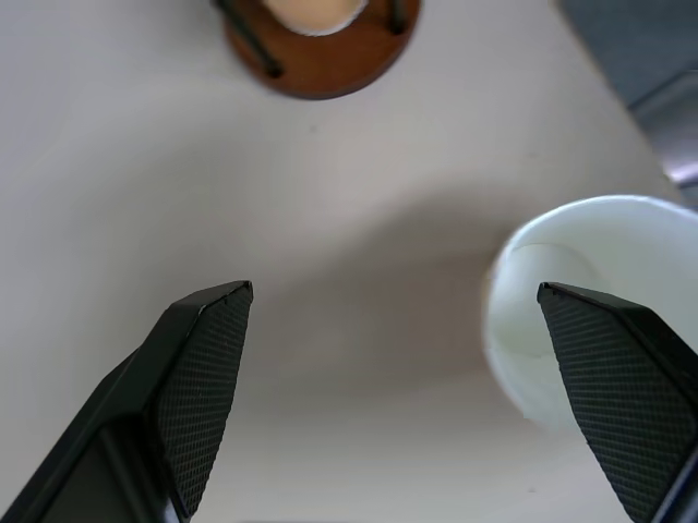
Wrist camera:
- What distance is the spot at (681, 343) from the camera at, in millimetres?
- 68 millimetres
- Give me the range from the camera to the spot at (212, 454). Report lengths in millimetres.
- 76 millimetres
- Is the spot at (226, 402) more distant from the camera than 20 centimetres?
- No
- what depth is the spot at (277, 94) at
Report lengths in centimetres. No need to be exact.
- 23 centimetres
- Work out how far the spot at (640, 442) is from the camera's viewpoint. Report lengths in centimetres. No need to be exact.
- 7 centimetres
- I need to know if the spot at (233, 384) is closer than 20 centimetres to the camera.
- Yes
